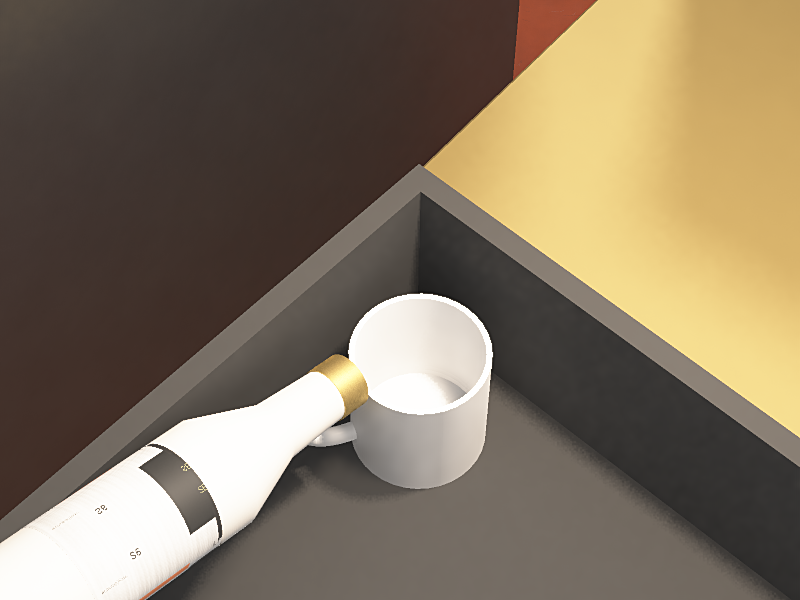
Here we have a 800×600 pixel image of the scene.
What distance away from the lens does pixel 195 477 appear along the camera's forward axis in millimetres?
873

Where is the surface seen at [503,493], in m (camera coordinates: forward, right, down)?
(1.021, 0.057, 0.106)

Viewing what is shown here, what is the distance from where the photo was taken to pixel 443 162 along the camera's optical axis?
3.793ft

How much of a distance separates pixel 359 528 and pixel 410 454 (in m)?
0.052

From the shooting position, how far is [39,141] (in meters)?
1.106

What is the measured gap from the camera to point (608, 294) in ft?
3.610

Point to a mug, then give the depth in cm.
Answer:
[419,373], 106.0 cm

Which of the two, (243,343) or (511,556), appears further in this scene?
(511,556)

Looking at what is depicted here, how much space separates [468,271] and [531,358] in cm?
6.0

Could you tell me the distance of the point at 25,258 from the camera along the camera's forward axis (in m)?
1.164

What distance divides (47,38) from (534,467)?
366mm

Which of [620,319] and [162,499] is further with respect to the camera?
[620,319]

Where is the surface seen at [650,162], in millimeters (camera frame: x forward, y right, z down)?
(1157, 156, -85)

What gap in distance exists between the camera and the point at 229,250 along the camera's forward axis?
1382mm

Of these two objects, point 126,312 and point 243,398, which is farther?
point 126,312

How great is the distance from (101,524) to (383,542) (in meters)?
0.204

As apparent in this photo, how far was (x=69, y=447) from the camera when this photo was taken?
4.425ft

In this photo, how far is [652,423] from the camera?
0.972 metres
